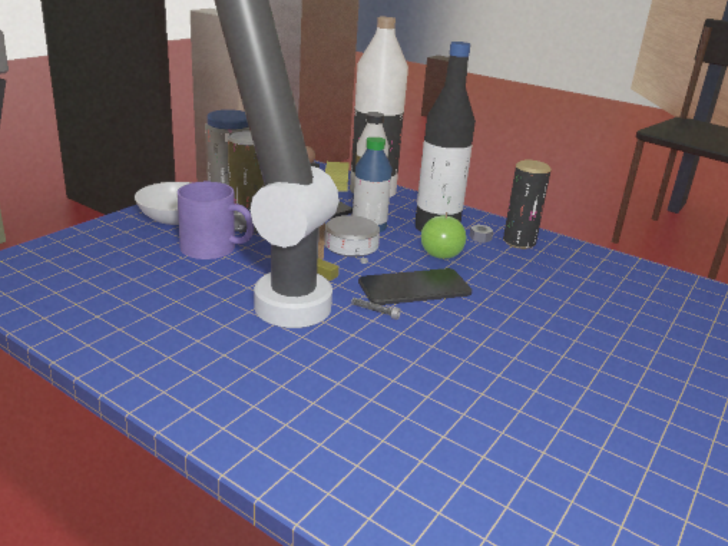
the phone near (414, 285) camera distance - 36.6 inches.
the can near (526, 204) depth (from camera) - 40.9 inches.
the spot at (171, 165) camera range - 92.2 inches.
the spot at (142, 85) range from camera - 88.0 inches.
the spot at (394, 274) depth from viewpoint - 37.6 inches.
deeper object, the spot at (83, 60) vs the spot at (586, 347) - The spot at (83, 60).
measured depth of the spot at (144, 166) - 94.0 inches.
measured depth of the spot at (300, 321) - 32.4 inches.
